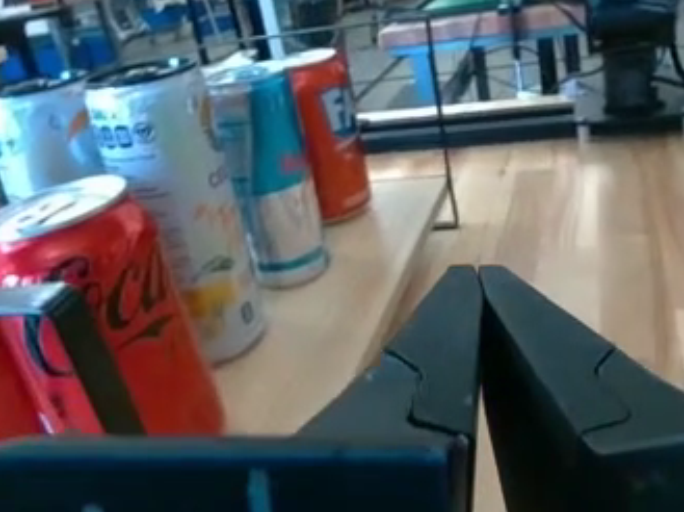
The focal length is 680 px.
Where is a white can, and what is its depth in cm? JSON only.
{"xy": [148, 100], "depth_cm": 30.3}
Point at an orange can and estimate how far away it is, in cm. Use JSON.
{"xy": [319, 73], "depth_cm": 47.6}
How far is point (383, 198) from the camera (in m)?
0.544
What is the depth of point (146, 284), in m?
0.248
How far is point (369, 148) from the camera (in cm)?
82.0
